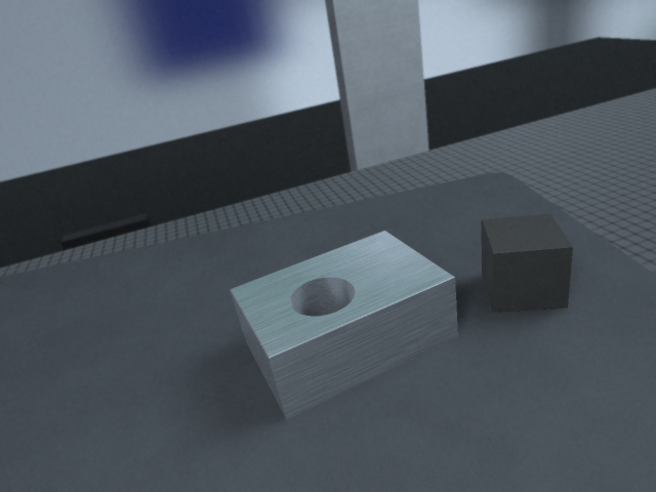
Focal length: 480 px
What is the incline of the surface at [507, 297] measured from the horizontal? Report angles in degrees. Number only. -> 90
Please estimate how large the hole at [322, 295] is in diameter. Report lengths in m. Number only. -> 0.034
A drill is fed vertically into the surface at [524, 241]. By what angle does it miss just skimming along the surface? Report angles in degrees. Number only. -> 90
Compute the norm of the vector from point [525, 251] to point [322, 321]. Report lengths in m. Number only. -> 0.112
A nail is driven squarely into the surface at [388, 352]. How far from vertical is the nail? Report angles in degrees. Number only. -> 90
